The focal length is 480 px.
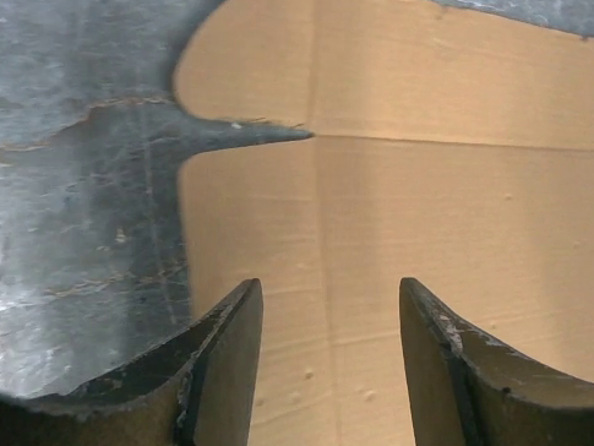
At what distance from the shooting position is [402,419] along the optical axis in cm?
20.7

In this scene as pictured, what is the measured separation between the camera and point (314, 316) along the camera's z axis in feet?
0.652

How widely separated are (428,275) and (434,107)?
7.6 centimetres

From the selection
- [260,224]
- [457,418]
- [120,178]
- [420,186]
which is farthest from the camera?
[420,186]

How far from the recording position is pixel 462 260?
0.219 meters

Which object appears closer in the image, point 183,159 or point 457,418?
point 457,418

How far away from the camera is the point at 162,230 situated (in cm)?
17.9

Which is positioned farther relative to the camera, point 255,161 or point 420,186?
point 420,186

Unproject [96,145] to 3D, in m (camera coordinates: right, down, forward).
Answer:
(-0.067, -0.026, 0.164)

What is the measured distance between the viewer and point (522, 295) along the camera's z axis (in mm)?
230

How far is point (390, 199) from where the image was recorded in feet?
0.681

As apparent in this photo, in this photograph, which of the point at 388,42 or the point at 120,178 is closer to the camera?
the point at 120,178

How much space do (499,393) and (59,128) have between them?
0.152 meters

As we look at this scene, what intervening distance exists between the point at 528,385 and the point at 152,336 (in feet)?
0.492

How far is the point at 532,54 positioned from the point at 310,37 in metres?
0.122

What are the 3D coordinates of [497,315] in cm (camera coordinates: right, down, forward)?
(9.7, 4.5, 22.3)

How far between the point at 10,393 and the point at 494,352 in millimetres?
163

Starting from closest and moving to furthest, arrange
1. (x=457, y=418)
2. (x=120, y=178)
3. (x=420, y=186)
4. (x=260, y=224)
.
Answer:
1. (x=457, y=418)
2. (x=120, y=178)
3. (x=260, y=224)
4. (x=420, y=186)

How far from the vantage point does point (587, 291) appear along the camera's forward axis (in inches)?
9.82

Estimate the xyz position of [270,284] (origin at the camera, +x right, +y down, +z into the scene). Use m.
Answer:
(-0.011, 0.025, 0.194)

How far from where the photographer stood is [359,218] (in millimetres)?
203

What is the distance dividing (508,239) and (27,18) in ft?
0.705

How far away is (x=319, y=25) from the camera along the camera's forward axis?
18.3cm
